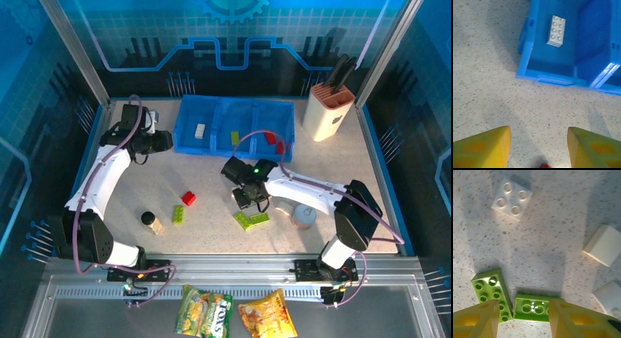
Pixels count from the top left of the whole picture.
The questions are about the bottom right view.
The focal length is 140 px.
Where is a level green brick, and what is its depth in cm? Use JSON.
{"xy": [532, 307], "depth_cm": 17.6}
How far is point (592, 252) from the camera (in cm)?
15.8
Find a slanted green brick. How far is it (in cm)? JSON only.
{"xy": [492, 292], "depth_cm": 16.1}
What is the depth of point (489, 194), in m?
0.15
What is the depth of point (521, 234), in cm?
16.6
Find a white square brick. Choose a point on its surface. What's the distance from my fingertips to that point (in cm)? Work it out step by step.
Where the fingertips would meet: pixel (524, 306), depth ≈ 9.3 cm
White square brick: pixel (511, 198), depth ≈ 13.8 cm
Ahead = object depth - fingertip depth = 13.8 - 9.3 = 4.5 cm
Right of the fingertips ≈ -1.2 cm
Down from the fingertips ≈ -9.0 cm
Total distance = √(ahead² + right² + down²) = √(4.5² + (-1.2)² + (-9.0)²) = 10.1 cm
